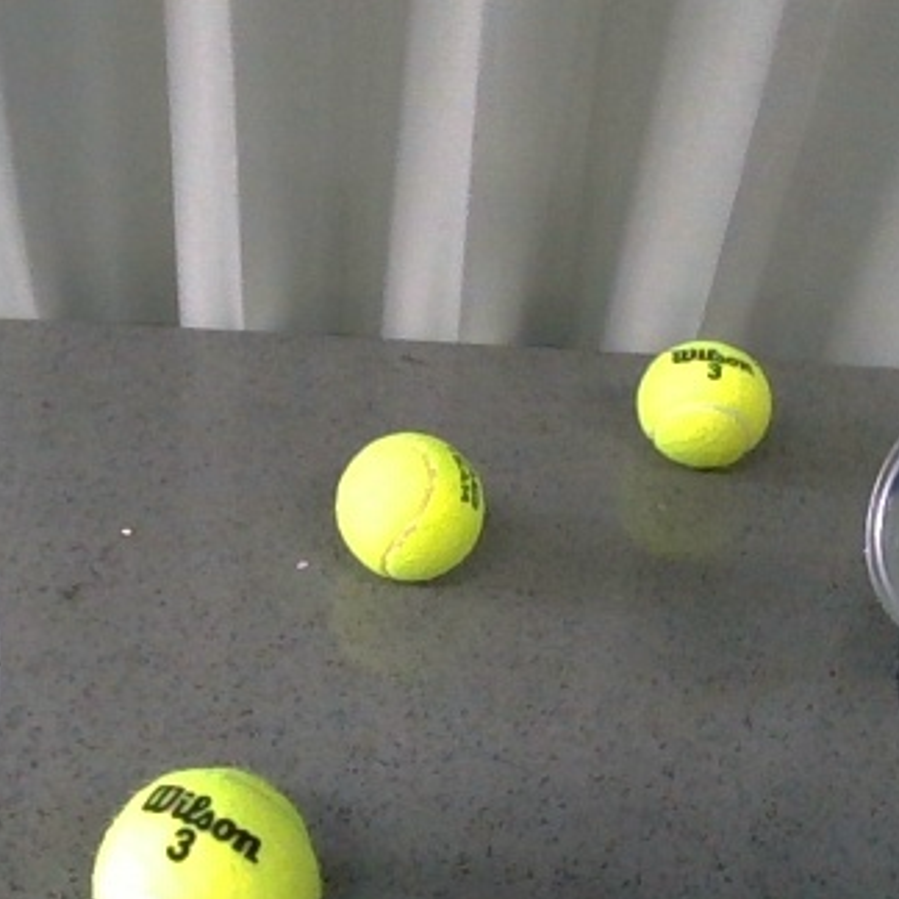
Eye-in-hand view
(1) how far left right up down to get on the ball at x=206, y=875
Solution: Left: 46 mm / down: 205 mm.
(2) The ball at x=206, y=875: how far in front of the fingers, along the direction the hand points?
Solution: 124 mm.
